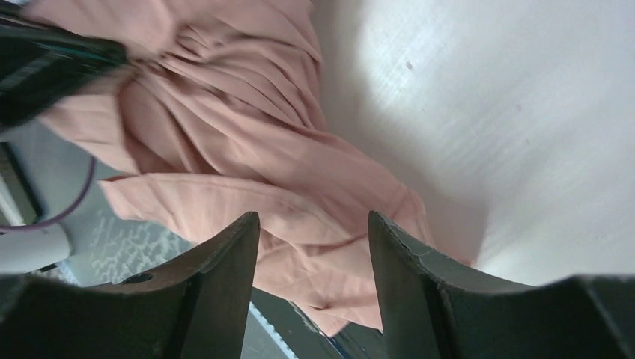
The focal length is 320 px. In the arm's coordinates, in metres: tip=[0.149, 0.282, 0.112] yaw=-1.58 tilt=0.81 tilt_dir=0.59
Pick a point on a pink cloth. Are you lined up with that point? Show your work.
Pink cloth: at (201, 120)
Where the gripper would land if lowered vertically: (353, 193)
Error right in the picture ≈ -0.087 m
Error up in the picture ≈ 0.040 m
Picture right, in the arm's axes = (cos(yaw), sin(yaw)) = (cos(-1.58), sin(-1.58)) = (-0.009, -1.000)
Picture up, in the arm's axes = (-sin(yaw), cos(yaw)) = (1.000, -0.009)
Move = error right × picture right + error up × picture up = -0.087 × (-0.009, -1.000) + 0.040 × (1.000, -0.009) = (0.041, 0.087) m
Target = tip + move = (0.149, 0.282) + (0.041, 0.087) = (0.190, 0.369) m
Length of the move = √(0.041² + 0.087²) = 0.096 m
Lined up (within 0.02 m)? 0.096 ≥ 0.02, so no
